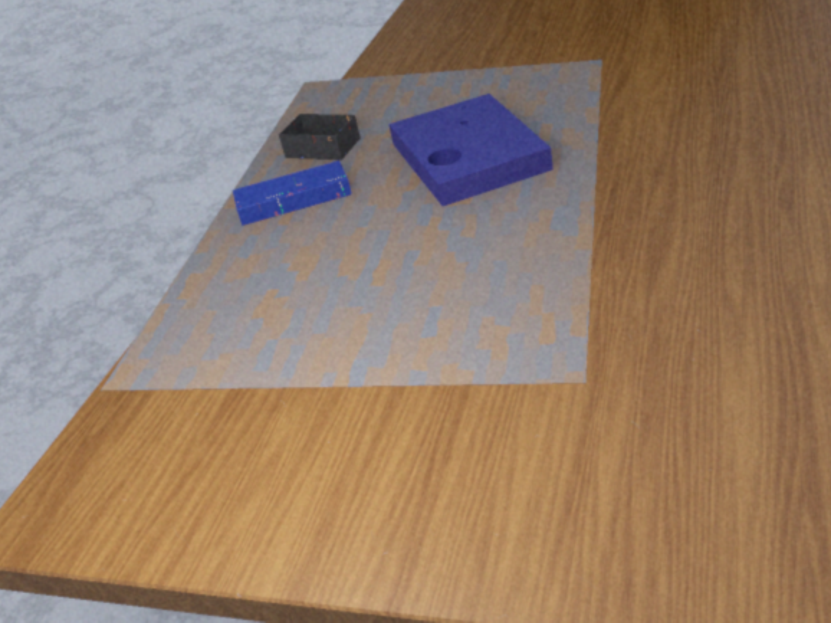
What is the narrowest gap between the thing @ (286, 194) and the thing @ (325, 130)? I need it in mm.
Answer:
41 mm.
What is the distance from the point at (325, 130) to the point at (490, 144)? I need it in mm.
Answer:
247 mm.
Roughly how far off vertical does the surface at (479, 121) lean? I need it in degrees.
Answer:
90 deg.
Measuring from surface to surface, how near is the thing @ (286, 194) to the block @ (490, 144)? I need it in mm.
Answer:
74 mm.
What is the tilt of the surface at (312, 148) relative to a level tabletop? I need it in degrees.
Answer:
90 deg.
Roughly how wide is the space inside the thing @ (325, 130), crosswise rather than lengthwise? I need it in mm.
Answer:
53 mm.
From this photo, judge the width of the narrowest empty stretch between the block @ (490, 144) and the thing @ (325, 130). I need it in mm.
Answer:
51 mm.
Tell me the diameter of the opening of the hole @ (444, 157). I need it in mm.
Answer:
38 mm.
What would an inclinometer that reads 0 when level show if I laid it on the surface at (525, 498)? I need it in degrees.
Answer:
0 deg.
